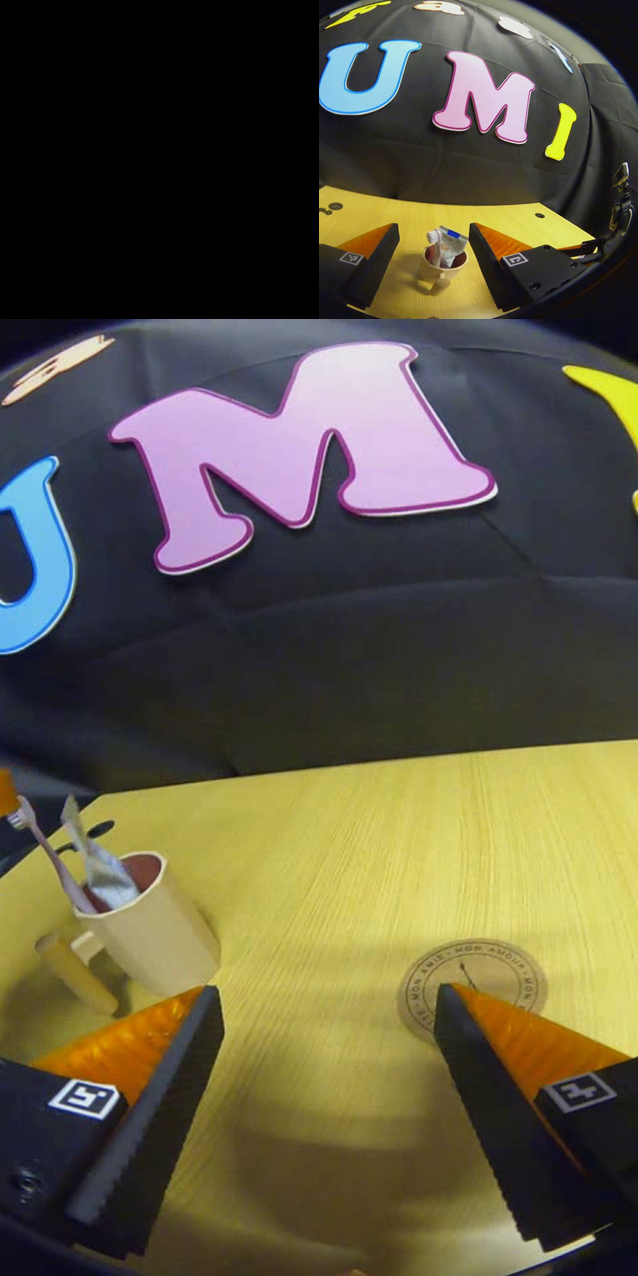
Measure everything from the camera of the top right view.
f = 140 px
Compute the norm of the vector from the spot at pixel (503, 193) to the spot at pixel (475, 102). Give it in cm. 42.6
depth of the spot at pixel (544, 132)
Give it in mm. 562
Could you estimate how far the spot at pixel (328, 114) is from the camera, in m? 0.215
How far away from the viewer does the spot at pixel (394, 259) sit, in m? 0.190
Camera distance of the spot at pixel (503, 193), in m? 0.600
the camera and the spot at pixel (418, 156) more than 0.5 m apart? no
